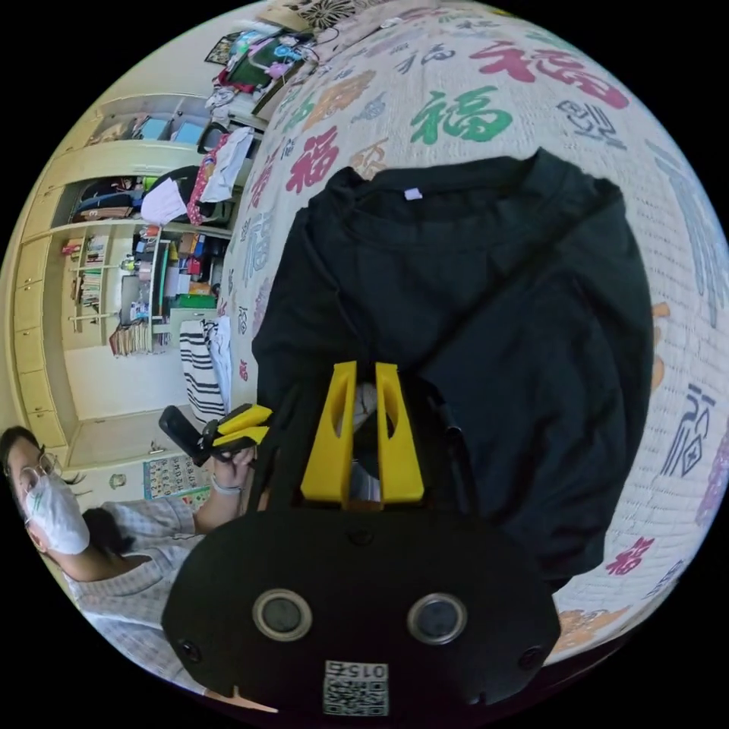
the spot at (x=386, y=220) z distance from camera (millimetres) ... 165
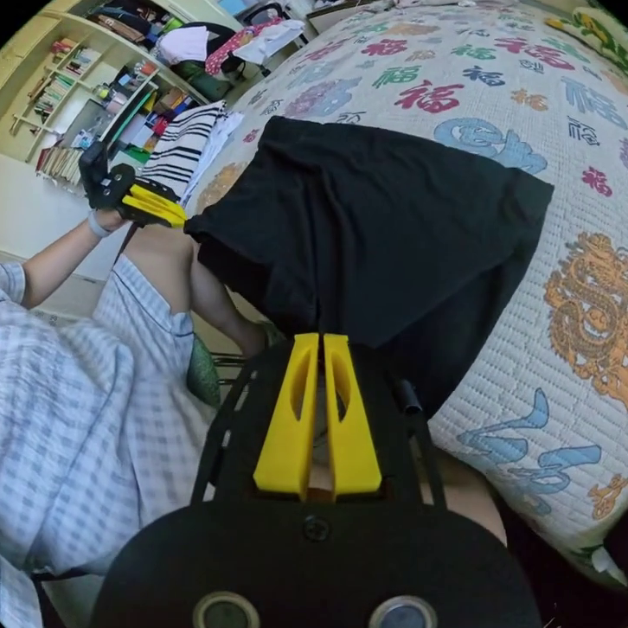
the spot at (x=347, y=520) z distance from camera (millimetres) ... 41
